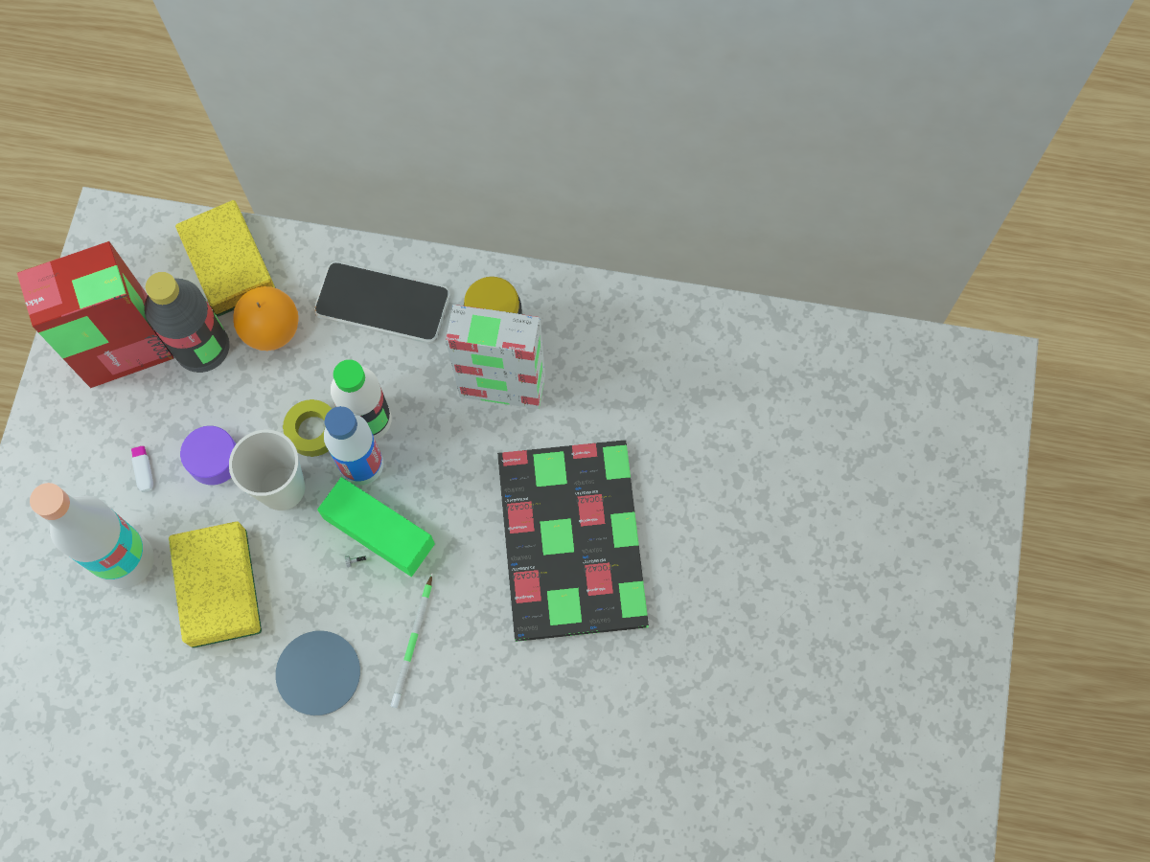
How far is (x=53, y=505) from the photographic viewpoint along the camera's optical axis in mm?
1293

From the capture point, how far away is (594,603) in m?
1.48

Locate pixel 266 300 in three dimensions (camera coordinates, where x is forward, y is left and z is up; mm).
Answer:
(1539, 326, 139)

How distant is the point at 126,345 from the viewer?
1.52m

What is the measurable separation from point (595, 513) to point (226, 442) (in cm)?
39.4

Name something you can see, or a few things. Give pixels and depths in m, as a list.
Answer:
- block [376,527]: 1.483 m
- pen [412,643]: 1.476 m

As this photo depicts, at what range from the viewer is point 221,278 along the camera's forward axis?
1.58 meters

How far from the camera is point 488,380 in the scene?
1.50 metres

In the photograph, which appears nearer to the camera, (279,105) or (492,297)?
(492,297)

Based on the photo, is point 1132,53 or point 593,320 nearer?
point 593,320

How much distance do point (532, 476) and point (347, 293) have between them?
0.970ft

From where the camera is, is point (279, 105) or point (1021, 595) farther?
point (1021, 595)

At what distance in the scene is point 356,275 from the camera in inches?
63.24

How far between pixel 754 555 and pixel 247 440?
532 millimetres

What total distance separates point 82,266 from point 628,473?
586 millimetres

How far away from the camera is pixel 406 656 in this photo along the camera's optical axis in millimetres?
1472

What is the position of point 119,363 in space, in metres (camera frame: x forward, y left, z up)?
(1.547, 0.485, 0.072)

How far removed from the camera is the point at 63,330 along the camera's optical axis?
1441mm
